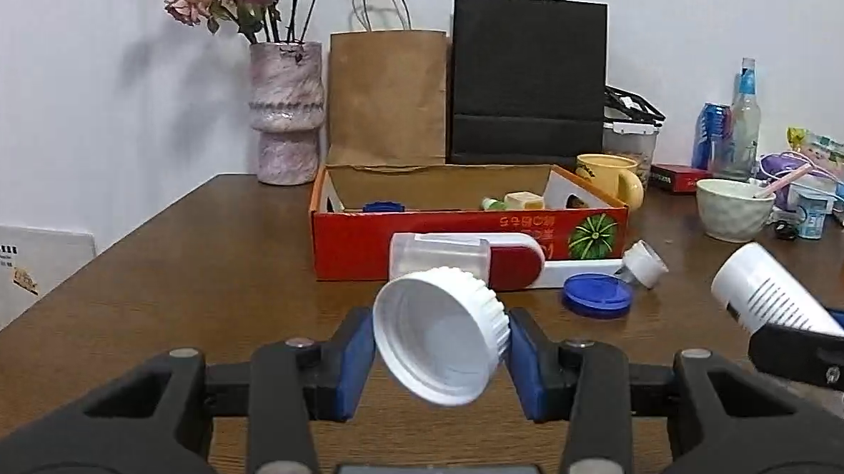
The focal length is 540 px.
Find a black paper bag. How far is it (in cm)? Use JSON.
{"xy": [529, 61], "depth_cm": 84.1}
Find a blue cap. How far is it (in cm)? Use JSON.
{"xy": [589, 293], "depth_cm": 46.4}
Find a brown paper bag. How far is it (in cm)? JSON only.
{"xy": [386, 110], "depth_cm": 89.3}
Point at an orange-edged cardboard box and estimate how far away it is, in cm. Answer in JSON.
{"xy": [581, 223], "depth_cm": 53.7}
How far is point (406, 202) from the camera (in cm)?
73.3
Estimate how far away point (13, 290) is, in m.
1.02
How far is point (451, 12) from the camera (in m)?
0.92
